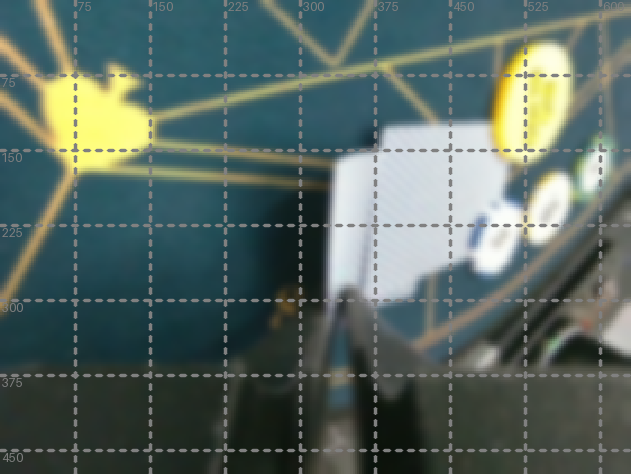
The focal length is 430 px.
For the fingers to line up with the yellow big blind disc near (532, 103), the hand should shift 8 cm to the right.
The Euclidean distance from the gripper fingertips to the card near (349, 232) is 2 cm.
